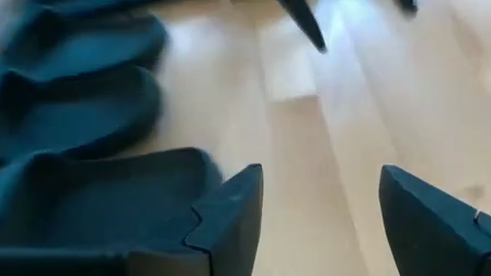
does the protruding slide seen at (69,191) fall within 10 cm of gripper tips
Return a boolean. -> false
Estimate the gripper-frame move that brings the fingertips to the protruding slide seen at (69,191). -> 17.3 cm to the left, then 8.3 cm down, then 12.7 cm forward
